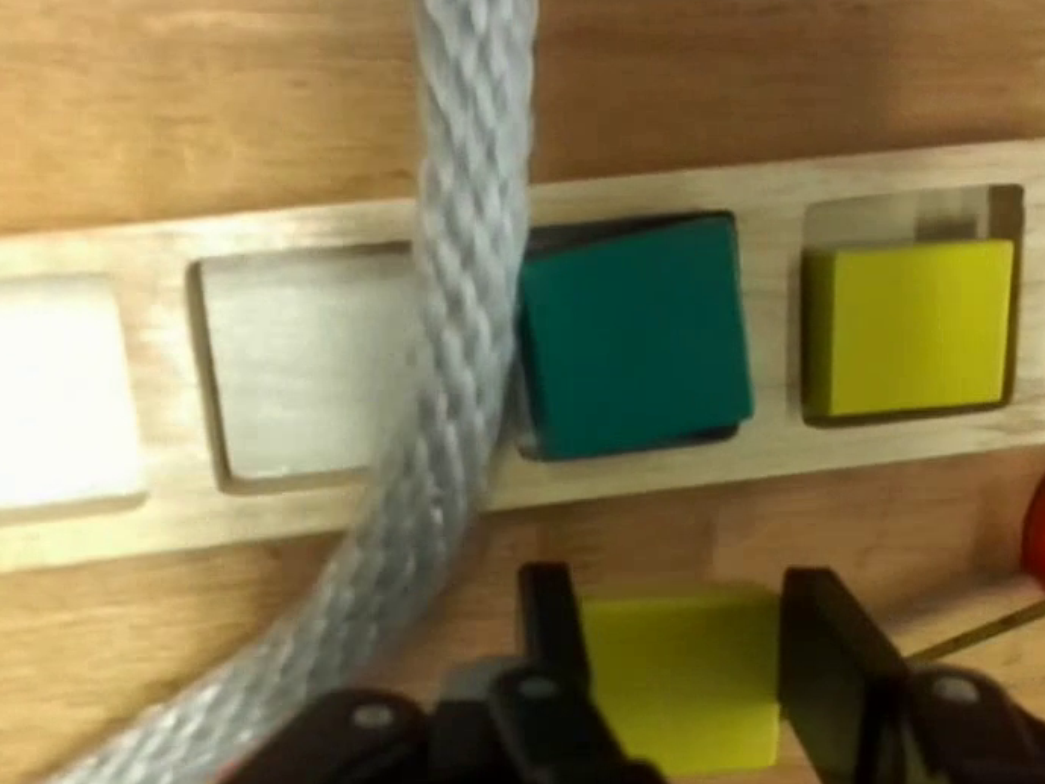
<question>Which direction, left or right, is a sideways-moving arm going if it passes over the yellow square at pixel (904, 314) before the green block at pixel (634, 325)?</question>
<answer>Left</answer>
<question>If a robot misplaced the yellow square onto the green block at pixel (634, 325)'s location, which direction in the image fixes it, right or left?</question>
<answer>Right</answer>
